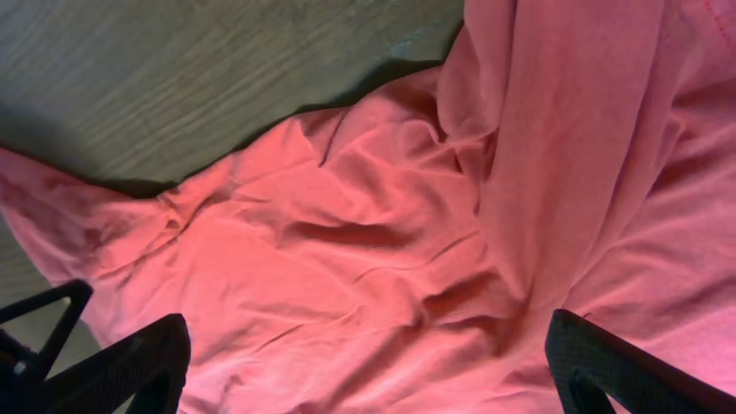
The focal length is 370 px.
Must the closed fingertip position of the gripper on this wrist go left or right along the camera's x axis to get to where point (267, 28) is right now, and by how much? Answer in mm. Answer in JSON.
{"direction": "left", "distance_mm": 55}

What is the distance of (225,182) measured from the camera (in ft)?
0.89

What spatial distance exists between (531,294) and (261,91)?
220mm

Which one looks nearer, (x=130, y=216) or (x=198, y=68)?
(x=198, y=68)

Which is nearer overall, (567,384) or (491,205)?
(567,384)

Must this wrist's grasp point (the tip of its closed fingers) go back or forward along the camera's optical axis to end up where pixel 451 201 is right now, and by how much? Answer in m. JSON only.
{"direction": "forward", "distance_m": 0.139}

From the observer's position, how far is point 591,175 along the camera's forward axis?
0.20 m

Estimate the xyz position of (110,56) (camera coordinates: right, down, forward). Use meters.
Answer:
(-0.168, -0.099, 0.245)

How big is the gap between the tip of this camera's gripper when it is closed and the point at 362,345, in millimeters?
240

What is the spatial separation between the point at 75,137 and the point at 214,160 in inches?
4.85

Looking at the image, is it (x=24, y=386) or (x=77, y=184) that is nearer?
(x=24, y=386)

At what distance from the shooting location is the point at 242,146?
25.4cm

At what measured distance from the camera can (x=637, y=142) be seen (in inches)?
7.40

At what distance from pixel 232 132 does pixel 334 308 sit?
15.8 cm

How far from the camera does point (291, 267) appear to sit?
0.974 feet

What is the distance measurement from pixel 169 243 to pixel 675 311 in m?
0.38

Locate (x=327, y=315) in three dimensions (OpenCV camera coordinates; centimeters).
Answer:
(-3.1, 9.3, 31.3)

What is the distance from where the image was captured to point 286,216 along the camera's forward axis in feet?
0.90

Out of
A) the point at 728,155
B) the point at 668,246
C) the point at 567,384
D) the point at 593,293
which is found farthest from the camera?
the point at 593,293

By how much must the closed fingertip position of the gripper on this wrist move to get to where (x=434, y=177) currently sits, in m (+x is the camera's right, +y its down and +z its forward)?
(0.043, -0.052, 0.133)

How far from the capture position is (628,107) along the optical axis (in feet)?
0.59

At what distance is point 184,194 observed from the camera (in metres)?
0.29

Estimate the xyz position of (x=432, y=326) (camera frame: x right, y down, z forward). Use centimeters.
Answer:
(5.3, 9.3, 28.7)

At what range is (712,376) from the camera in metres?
0.25

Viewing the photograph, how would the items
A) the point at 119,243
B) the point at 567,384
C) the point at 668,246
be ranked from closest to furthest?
the point at 567,384 → the point at 668,246 → the point at 119,243

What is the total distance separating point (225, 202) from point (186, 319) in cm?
15.8

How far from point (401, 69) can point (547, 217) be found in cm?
12.1
